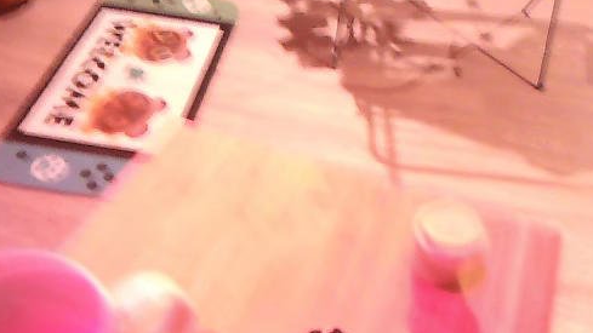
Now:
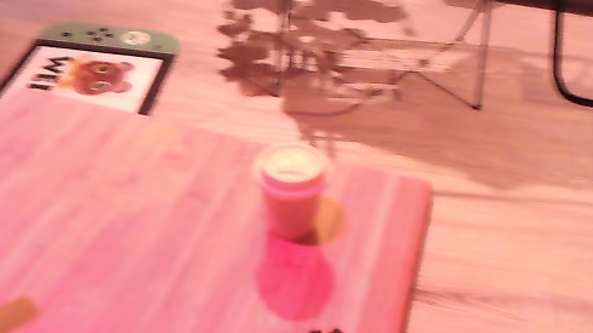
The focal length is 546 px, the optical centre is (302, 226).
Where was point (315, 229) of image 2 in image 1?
[457, 277]
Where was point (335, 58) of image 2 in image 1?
[394, 29]
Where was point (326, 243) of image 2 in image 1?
[467, 291]
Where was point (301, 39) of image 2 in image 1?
[360, 8]
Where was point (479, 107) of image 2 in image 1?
[541, 87]
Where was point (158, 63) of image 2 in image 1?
[218, 31]
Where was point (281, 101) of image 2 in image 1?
[339, 74]
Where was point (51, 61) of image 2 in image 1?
[114, 26]
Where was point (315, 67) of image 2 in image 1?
[375, 39]
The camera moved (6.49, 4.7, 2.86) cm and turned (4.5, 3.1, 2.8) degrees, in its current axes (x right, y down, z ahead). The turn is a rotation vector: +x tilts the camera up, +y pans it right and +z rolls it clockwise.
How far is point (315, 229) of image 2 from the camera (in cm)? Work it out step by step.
Match in image 1: (457, 277)
Lens distortion: small
With the camera's turn undone = (457, 277) rotated by (-4.5, -3.1, -2.8) degrees = (430, 313)
Parallax in x = 430 - 315 = 115 px
Pixels from centre = 430 - 302 = 128 px
Depth = (focal length * move right - pixels from centre * move ahead) / parallax = (546 * 6.49 - 128 * 2.86) / 115 = (3543.54 - 366.08) / 115 = 3177.46 / 115 = 27.6 cm
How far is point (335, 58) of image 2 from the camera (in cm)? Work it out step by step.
Match in image 1: (394, 29)
Lens distortion: small
With the camera's turn undone = (394, 29) rotated by (-4.5, -3.1, -2.8) degrees = (354, 74)
Parallax in x = 354 - 335 = 19 px
Pixels from centre = 354 - 302 = 52 px
Depth = (focal length * move right - pixels from centre * move ahead) / parallax = (546 * 6.49 - 52 * 2.86) / 19 = (3543.54 - 148.72) / 19 = 3394.82 / 19 = 178.7 cm
